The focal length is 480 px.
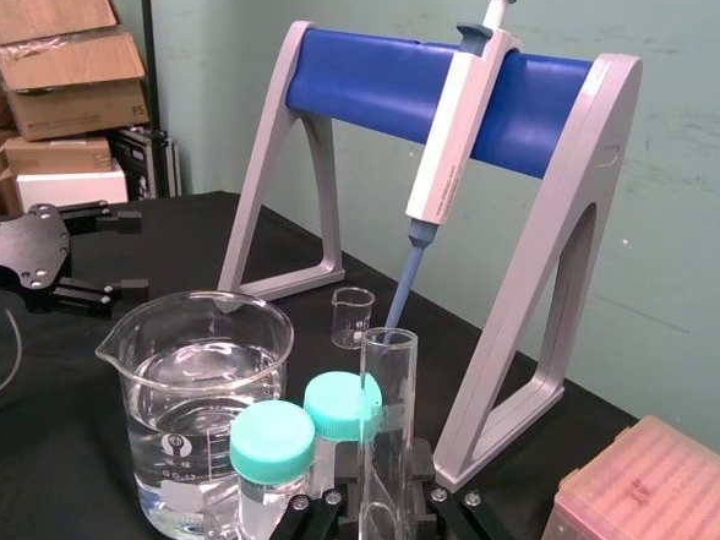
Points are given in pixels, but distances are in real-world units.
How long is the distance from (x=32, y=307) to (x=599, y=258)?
0.67 metres

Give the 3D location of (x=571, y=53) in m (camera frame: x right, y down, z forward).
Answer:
(0.283, -0.291, 0.655)

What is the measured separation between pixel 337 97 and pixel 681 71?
1.432 ft

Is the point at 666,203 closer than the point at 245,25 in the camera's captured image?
Yes

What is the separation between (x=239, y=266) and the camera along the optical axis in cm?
47.6

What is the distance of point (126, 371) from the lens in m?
0.22

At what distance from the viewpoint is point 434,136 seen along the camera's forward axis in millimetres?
299

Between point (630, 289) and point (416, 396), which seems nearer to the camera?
point (416, 396)

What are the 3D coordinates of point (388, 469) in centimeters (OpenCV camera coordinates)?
(0.9, 6.2, 14.7)

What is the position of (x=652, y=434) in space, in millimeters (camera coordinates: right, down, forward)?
(195, 110, 317)

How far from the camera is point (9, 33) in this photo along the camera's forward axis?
4.698 ft

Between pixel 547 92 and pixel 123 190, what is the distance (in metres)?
1.63

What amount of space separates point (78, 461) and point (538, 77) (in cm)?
37.9

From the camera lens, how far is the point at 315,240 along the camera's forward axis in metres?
0.70

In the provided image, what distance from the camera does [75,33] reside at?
4.980ft

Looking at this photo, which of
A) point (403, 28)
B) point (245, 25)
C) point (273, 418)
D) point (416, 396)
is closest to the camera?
point (273, 418)

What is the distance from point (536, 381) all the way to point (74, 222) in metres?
0.40

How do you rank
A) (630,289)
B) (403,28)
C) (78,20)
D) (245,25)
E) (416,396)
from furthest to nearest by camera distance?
(78,20) > (245,25) > (403,28) > (630,289) > (416,396)

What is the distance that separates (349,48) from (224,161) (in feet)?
3.78

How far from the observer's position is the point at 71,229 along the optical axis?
14.59 inches

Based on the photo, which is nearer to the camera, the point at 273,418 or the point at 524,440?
the point at 273,418

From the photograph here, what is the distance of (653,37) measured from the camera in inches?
22.93

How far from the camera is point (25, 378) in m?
0.37
